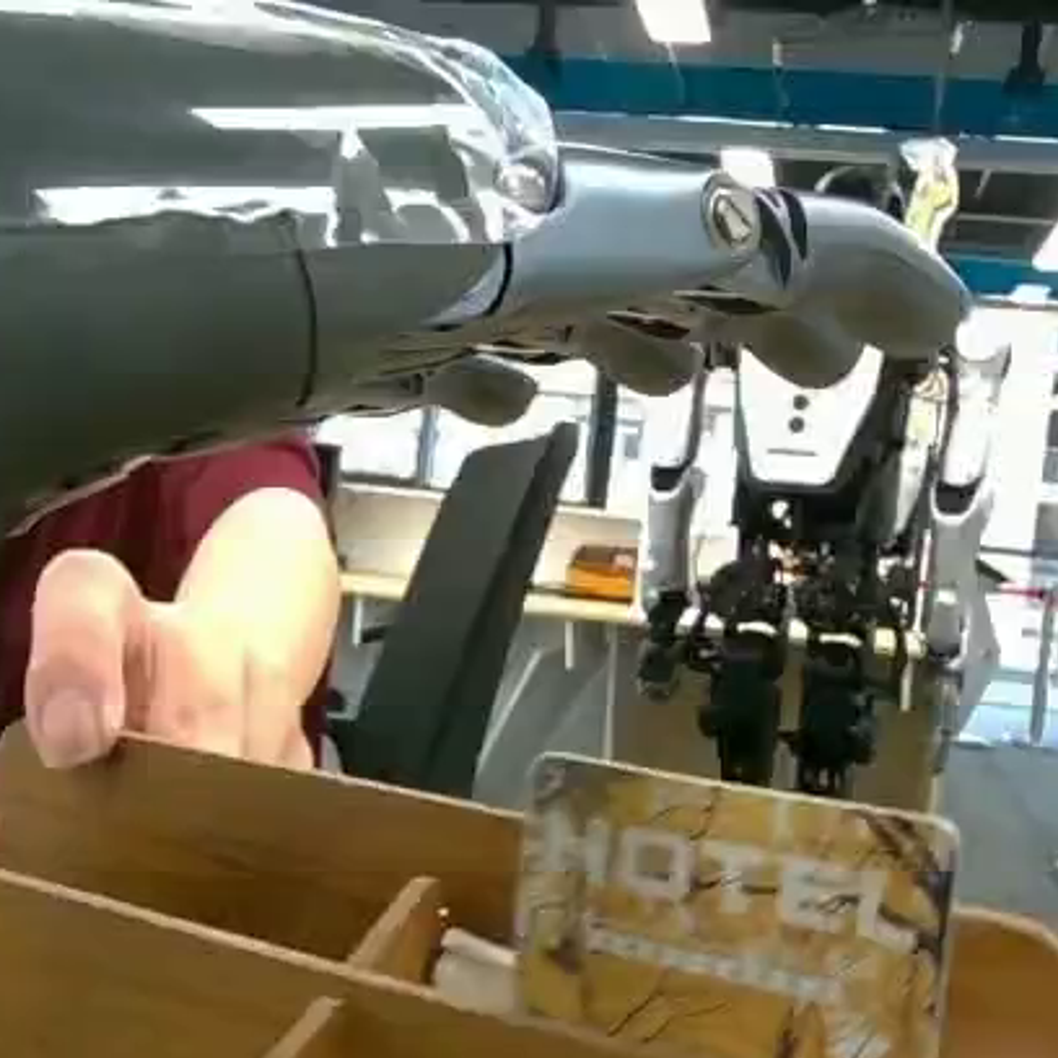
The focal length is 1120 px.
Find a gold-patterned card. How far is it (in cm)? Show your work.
Location: (735, 908)
Endpoints: (522, 896), (944, 966)
Span in pixels = sqrt((944 - 522)**2 + (966 - 896)**2) = 428 px
True span ~ 4.7 cm
Distance = focal length * true span / span in pixels = 1120 * 4.7 / 428 = 12.3 cm
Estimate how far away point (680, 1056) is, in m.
0.122
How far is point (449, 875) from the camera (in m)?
0.157
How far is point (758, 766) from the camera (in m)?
2.232
